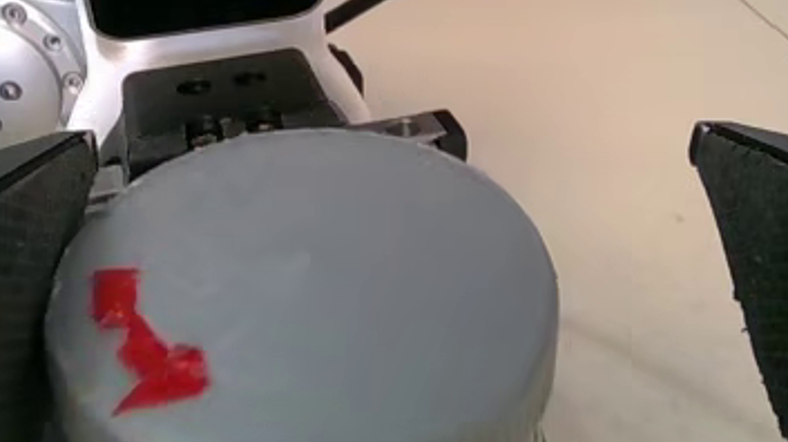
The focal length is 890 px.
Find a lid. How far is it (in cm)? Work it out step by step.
Position in the image: (304, 324)
Endpoints: (47, 338), (554, 338)
Apparent span = 554 - 47 = 507 px
True span ≈ 4.5 cm
Distance = focal length · true span / apparent span = 890 · 4.5 / 507 = 7.9 cm
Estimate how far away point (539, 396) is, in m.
0.075
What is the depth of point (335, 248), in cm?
8.4
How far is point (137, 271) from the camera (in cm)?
8.4
